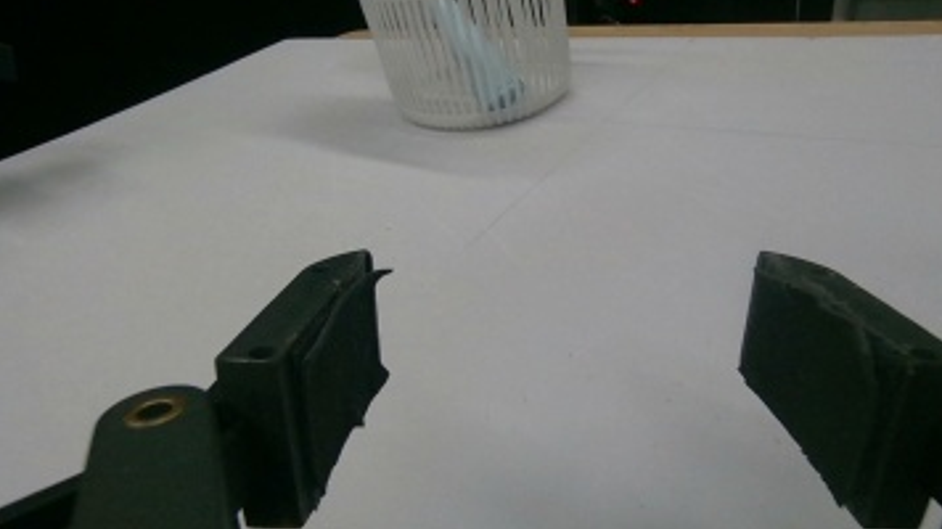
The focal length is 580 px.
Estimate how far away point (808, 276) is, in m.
0.09
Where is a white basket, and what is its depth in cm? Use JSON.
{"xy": [467, 19], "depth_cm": 31.7}
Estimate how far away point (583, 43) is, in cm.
47.3
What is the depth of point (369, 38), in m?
0.62
